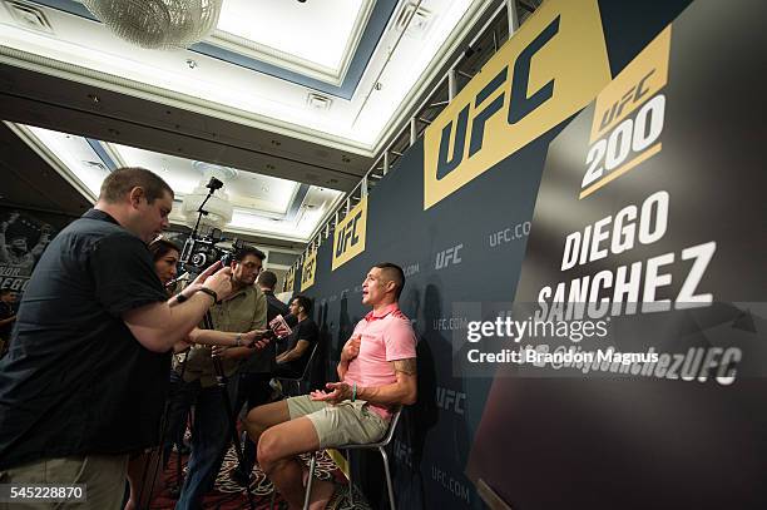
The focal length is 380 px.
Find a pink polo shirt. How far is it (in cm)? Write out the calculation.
Position in the image: (381, 350)
Endpoints: (370, 407), (395, 303)
Size in pixels = sqrt((395 - 370)**2 + (407 - 303)**2) = 107 px
Actual size ~ 54.1 cm
Depth = focal length * actual size / size in pixels = 380 * 54.1 / 107 = 192.1 cm
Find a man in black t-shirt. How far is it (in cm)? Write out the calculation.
Position in the image: (298, 340)
Endpoints: (291, 376), (307, 297)
Size in pixels = sqrt((307 - 291)**2 + (376 - 297)**2) = 81 px
Actual size ~ 77.5 cm
Depth = focal length * actual size / size in pixels = 380 * 77.5 / 81 = 363.6 cm
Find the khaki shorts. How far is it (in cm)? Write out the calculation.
Position in the image: (340, 421)
Endpoints: (288, 409), (385, 432)
Size in pixels = sqrt((385 - 288)**2 + (432 - 409)**2) = 100 px
Actual size ~ 45.8 cm
Depth = focal length * actual size / size in pixels = 380 * 45.8 / 100 = 174.0 cm
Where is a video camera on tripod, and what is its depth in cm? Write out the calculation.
Position in the image: (207, 242)
Endpoints: (201, 272), (217, 179)
Size in pixels = sqrt((217 - 201)**2 + (272 - 179)**2) = 94 px
Actual size ~ 51.8 cm
Depth = focal length * actual size / size in pixels = 380 * 51.8 / 94 = 209.4 cm
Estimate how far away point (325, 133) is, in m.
4.423
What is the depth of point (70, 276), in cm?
119.0
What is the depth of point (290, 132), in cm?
430.1
